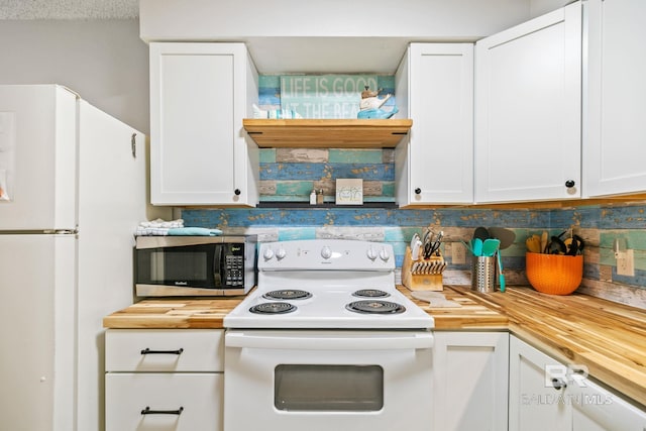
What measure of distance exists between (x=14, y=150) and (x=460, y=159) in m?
1.82

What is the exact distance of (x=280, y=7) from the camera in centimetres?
164

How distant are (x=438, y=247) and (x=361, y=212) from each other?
488 mm

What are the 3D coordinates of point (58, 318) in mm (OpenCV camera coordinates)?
(-896, 348, 1125)

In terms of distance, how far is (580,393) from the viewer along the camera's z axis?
3.02 ft

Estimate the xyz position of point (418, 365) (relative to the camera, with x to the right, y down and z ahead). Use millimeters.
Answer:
(366, 576, 1275)

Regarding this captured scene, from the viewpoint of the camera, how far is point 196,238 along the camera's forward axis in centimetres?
162

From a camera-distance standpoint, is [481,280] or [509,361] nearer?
[509,361]

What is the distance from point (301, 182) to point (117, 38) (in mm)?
1418

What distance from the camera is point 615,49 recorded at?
1192 millimetres

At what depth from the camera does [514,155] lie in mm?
1549

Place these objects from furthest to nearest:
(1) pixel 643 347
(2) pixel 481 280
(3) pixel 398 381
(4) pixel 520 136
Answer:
(2) pixel 481 280 → (4) pixel 520 136 → (3) pixel 398 381 → (1) pixel 643 347

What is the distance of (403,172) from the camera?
1814 millimetres

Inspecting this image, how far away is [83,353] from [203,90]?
126 centimetres

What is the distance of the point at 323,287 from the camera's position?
187 cm

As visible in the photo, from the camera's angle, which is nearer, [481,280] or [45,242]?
[45,242]

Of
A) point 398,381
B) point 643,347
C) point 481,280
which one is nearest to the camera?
point 643,347

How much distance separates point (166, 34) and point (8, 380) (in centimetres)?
156

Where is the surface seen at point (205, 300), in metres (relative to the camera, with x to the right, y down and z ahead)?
(-0.57, 0.41, 1.62)

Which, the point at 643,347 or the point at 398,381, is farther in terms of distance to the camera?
the point at 398,381

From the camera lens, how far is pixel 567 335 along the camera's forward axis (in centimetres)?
108

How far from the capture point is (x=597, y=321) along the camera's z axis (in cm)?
126

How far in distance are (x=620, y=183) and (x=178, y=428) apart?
6.18ft
